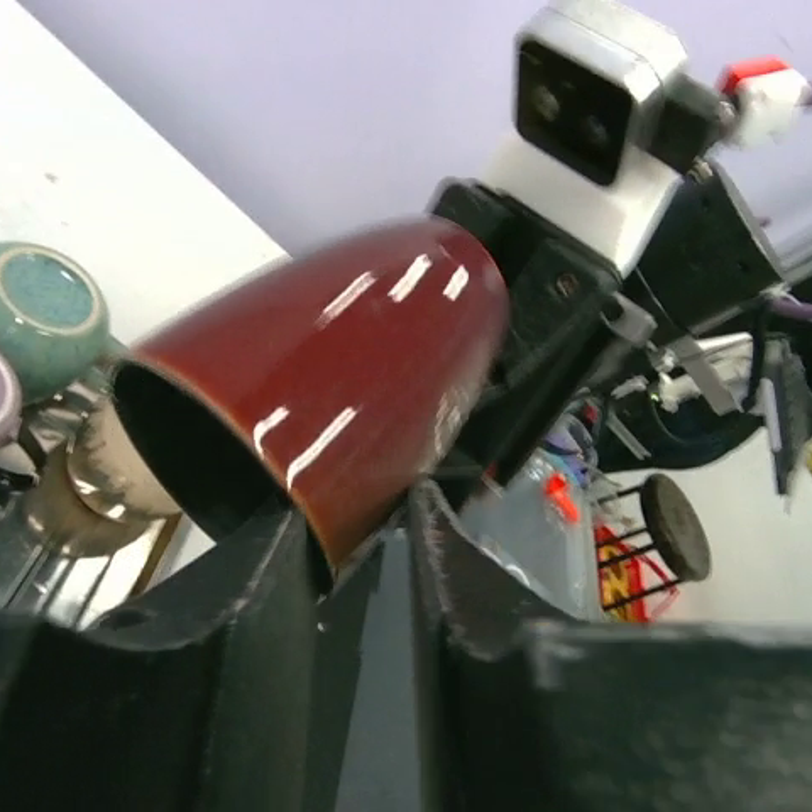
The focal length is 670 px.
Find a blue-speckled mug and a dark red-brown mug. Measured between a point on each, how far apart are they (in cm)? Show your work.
Blue-speckled mug: at (21, 296), depth ≈ 43.2 cm
Dark red-brown mug: at (317, 384), depth ≈ 12.5 cm
Difference in the image plane ≈ 23.6 cm
Depth difference = 43.2 - 12.5 = 30.7 cm
Straight-line distance = sqrt(difference in the image plane^2 + depth difference^2) = sqrt(23.6^2 + 30.7^2) = 38.7 cm
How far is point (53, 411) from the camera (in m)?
0.504
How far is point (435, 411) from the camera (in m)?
0.146
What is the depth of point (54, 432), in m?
0.498
